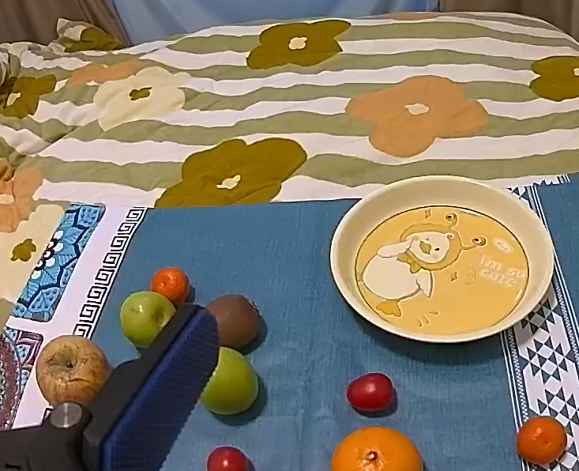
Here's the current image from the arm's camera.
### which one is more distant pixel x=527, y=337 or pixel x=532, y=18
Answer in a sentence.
Pixel x=532, y=18 is deeper.

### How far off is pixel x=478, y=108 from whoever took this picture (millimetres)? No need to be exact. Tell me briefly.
916 millimetres from the camera.

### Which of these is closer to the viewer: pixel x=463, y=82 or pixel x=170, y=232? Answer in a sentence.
That's pixel x=170, y=232.

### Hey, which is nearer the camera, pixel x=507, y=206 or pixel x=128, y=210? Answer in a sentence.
Pixel x=507, y=206 is nearer the lens.

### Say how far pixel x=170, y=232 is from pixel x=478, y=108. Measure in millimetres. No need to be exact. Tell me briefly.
roughly 689 millimetres

